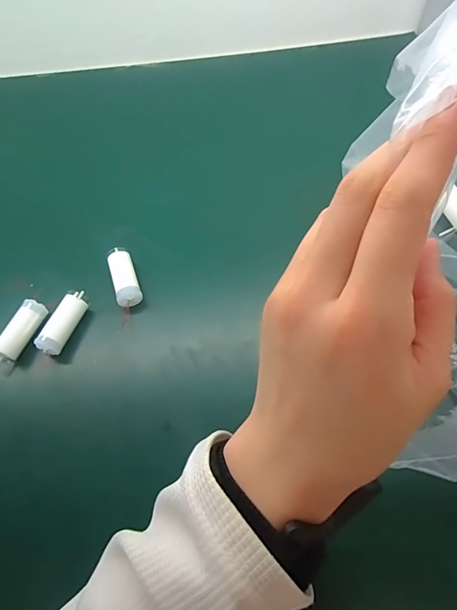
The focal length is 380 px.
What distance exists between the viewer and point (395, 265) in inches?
4.50

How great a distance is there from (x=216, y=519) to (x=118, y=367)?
191 mm

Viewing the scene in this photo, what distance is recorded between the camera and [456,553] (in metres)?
0.257

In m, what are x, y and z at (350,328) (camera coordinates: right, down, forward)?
(0.037, 0.007, 0.116)

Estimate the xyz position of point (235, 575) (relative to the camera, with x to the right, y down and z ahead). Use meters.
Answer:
(0.003, 0.094, 0.135)

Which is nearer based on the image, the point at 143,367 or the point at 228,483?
the point at 228,483

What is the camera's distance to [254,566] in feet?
0.445

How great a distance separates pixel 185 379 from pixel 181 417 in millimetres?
29

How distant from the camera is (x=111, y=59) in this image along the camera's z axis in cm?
53.7

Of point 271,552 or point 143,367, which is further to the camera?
point 143,367

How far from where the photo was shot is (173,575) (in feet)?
0.489

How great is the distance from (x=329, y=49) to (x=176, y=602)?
0.604m

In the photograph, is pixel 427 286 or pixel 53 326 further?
pixel 53 326

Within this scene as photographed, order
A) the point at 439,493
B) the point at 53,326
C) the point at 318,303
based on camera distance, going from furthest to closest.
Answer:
the point at 53,326, the point at 439,493, the point at 318,303

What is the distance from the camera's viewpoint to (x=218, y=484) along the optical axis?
0.151 metres

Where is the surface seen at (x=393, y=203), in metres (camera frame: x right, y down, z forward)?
(0.051, -0.031, 0.117)

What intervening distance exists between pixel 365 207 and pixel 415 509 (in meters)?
0.245

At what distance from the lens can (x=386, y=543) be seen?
0.872 feet

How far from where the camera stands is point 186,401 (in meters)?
0.298

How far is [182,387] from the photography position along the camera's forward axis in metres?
0.301

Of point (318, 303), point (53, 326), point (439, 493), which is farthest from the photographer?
point (53, 326)

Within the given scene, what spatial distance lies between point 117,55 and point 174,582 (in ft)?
2.029

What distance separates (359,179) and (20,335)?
0.958 ft
